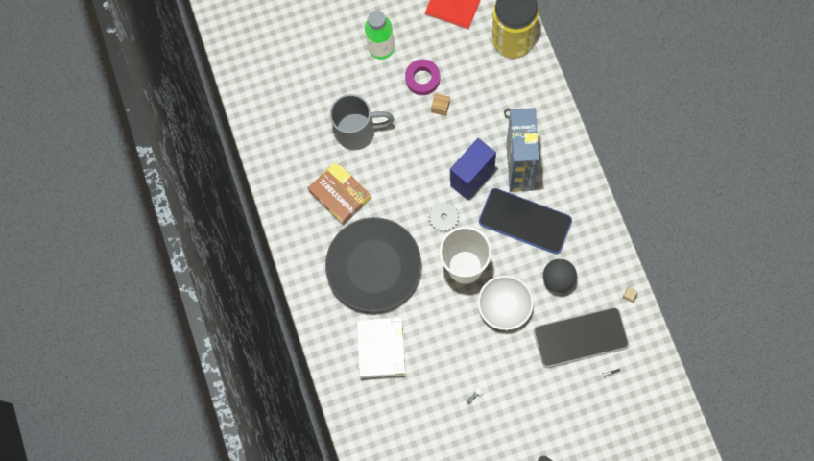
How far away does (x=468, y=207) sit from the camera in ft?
6.414

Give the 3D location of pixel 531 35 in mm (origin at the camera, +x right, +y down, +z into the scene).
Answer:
(211, -332, 1946)

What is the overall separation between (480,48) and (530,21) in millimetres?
154

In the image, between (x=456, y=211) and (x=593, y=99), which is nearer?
(x=456, y=211)

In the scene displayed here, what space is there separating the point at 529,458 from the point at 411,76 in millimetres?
682

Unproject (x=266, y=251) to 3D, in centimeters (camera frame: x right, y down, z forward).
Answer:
(-32.5, 4.8, 264.4)

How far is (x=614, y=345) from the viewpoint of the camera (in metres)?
1.877

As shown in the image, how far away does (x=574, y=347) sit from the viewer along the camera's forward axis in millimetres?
1879

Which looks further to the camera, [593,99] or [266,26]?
[593,99]

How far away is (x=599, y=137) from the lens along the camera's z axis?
8.772 feet

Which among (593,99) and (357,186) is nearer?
(357,186)

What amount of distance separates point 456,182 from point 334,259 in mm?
242

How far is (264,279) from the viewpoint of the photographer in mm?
2593

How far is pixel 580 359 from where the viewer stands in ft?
6.157

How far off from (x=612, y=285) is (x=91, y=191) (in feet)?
4.453

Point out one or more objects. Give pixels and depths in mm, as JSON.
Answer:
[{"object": "bowl", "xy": [505, 303], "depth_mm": 1907}, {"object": "phone", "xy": [525, 221], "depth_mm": 1936}]

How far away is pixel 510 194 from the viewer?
1949 mm

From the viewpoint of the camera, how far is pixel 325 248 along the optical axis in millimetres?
1949
